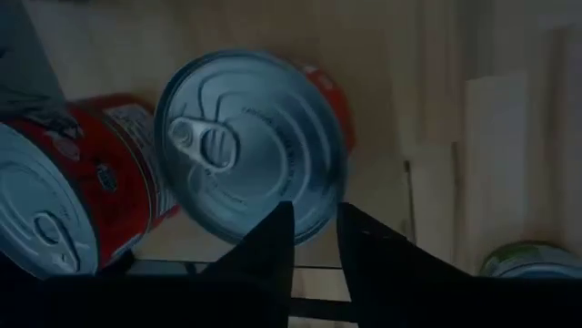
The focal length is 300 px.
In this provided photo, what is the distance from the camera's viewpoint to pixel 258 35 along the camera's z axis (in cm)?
13.2

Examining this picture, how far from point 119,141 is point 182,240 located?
8.7 centimetres

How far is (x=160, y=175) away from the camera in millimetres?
146

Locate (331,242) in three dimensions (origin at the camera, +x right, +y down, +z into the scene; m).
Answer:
(0.021, 0.041, 0.159)

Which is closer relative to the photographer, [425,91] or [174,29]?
[174,29]

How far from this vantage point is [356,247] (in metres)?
0.08

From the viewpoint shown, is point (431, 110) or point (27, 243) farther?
point (431, 110)

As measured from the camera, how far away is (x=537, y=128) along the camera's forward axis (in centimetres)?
23.1

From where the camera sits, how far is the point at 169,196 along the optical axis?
0.16 m

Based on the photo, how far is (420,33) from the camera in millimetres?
234

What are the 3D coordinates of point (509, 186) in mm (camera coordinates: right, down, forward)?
(188, 17, 252)

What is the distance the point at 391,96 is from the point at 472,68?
0.06 metres

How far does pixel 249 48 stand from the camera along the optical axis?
0.445 feet

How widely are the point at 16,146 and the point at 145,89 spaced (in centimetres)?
6.6

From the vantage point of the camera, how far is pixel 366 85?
26.1 centimetres

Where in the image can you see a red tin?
(250,145)

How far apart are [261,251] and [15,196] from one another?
12.2 cm
